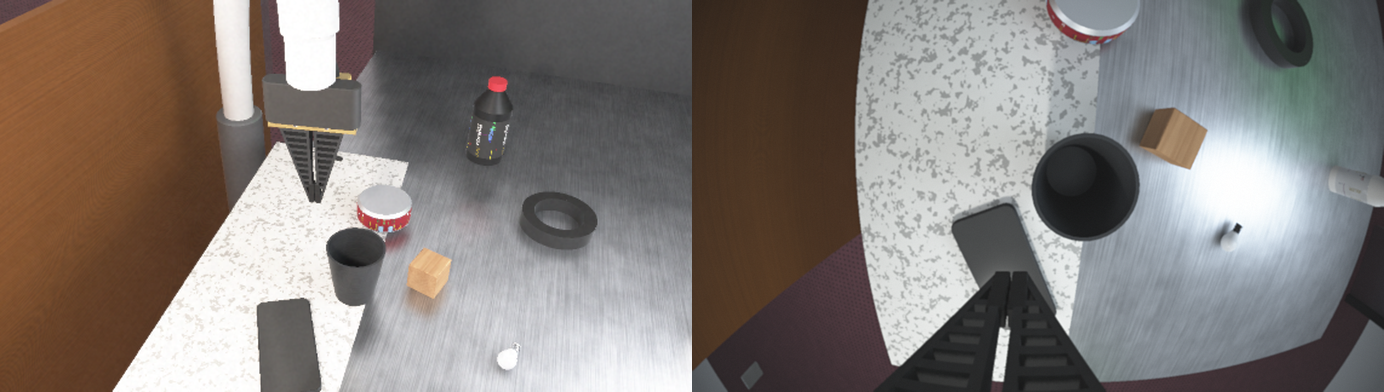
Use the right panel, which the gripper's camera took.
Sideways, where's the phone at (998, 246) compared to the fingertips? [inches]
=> 1.1 inches to the left
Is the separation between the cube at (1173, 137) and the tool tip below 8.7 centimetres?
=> nope
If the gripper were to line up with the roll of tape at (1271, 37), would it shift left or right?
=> right
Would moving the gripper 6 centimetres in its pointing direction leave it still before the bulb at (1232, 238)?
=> yep
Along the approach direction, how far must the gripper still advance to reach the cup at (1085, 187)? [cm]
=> 16.3 centimetres
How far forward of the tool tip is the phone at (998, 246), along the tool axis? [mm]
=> 159 millimetres
